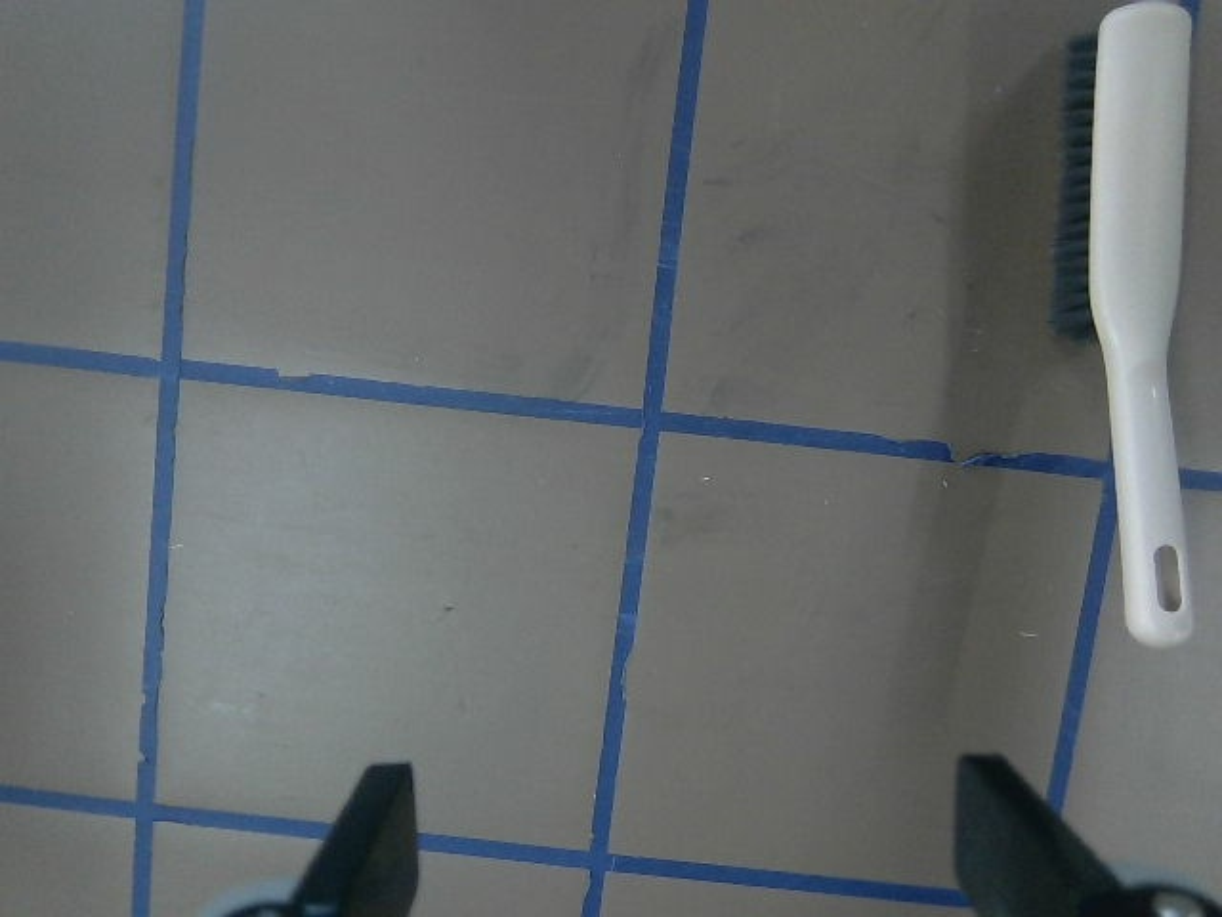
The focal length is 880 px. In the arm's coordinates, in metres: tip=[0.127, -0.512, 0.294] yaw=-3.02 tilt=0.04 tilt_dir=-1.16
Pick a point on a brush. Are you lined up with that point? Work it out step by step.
Brush: at (1127, 75)
Going straight down, the gripper lands at: (647, 541)
Gap right in the picture: about 0.209 m
Gap up in the picture: about 0.209 m
Picture right, in the arm's axes = (cos(yaw), sin(yaw)) = (cos(-3.02), sin(-3.02)) = (-0.993, -0.121)
Picture up, in the arm's axes = (-sin(yaw), cos(yaw)) = (0.121, -0.993)
Move = gap right * picture right + gap up * picture up = 0.209 * (-0.993, -0.121) + 0.209 * (0.121, -0.993) = (-0.182, -0.233) m
Goal = tip + move = (0.127, -0.512) + (-0.182, -0.233) = (-0.055, -0.745) m
Distance to move = sqrt((-0.182)^2 + (-0.233)^2) = 0.296 m
Lined up (within 0.02 m)? 0.296 >= 0.02, so no
